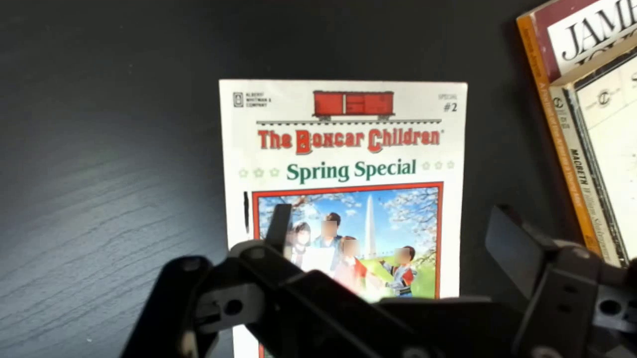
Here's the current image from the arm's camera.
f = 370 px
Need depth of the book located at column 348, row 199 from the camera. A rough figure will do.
21 cm
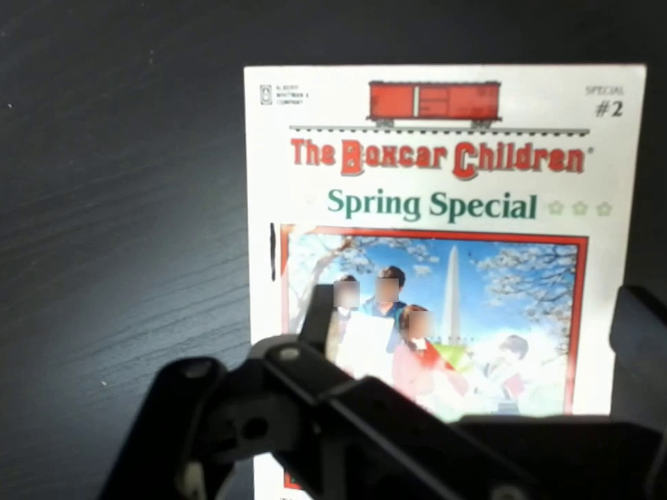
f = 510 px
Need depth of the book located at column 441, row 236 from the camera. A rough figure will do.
19 cm
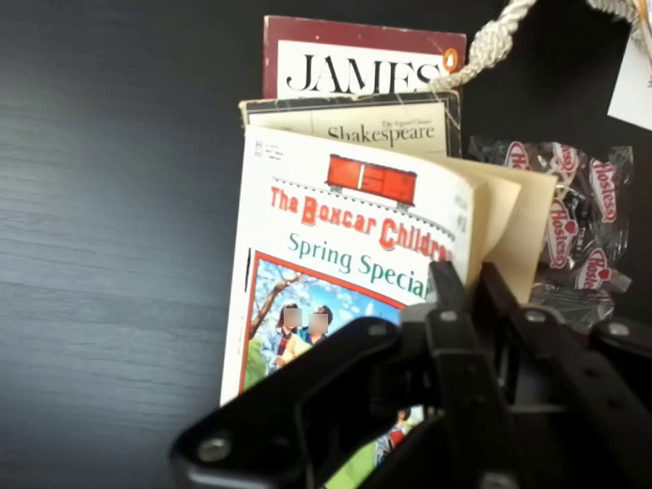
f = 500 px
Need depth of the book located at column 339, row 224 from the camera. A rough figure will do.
19 cm
